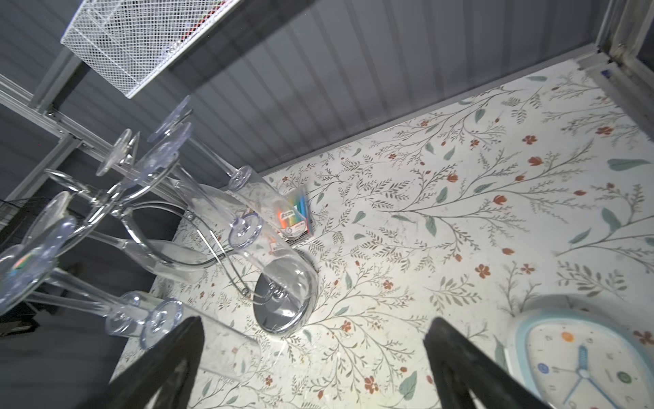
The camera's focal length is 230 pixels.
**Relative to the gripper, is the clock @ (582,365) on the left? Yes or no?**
no

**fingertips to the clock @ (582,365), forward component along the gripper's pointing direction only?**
Only counting the approach direction, the clock @ (582,365) is forward of the fingertip plane by 5.8 centimeters.

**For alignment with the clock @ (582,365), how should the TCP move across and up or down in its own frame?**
The in-plane displacement from the gripper axis to the clock @ (582,365) amounts to 24.6 centimeters to the right and 13.2 centimeters down.

